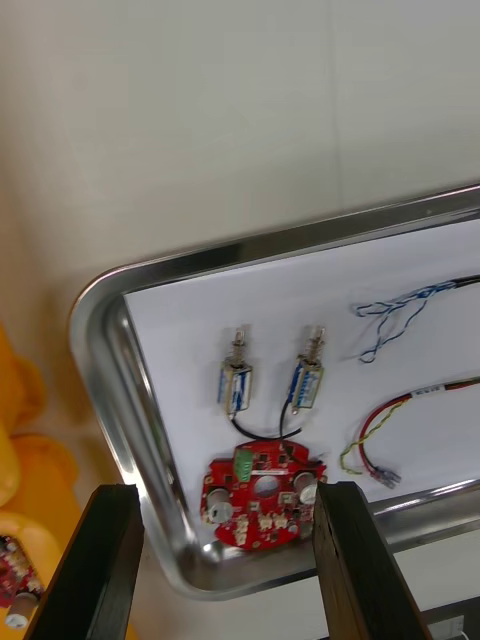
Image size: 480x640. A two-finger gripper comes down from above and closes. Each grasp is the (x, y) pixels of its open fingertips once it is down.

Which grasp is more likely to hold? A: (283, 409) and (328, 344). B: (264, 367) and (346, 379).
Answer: B

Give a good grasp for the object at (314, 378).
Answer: [[267, 368], [341, 386]]

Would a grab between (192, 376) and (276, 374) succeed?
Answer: Yes

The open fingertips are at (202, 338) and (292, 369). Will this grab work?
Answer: No

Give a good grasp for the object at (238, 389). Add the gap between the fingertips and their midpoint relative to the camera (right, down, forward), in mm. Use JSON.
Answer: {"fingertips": [[202, 379], [266, 377]], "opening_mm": 40, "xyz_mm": [3, 42, 246]}

